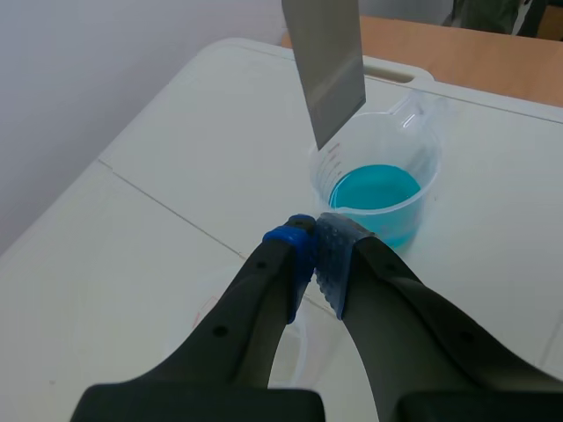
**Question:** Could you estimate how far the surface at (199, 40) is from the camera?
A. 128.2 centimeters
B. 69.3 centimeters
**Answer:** B.

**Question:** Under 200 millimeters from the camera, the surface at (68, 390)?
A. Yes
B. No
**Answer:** B.

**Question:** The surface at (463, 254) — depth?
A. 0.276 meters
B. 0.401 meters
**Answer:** A.

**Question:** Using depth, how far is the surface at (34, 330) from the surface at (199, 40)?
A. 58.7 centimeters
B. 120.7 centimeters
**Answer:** A.

